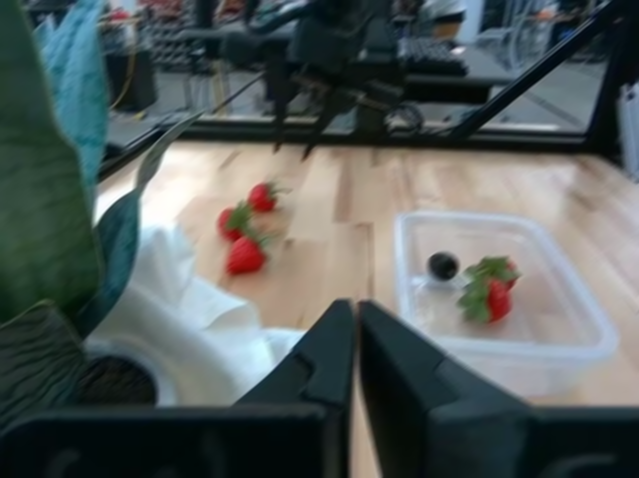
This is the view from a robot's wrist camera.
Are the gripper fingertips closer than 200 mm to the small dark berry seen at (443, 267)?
No

